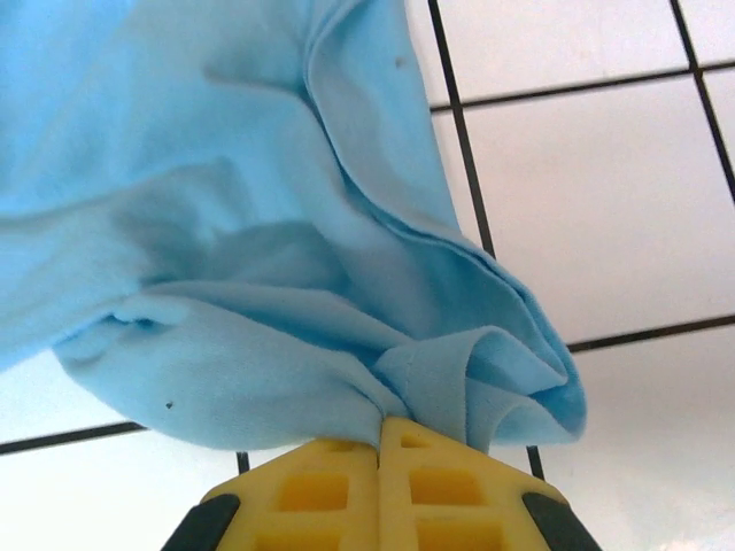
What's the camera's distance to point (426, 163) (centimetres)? ~16.8 cm.
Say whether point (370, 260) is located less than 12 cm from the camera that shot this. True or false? False.
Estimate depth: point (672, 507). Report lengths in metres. ~0.154 m.
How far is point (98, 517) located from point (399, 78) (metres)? ~0.190 m.
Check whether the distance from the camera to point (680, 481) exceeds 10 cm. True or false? True.
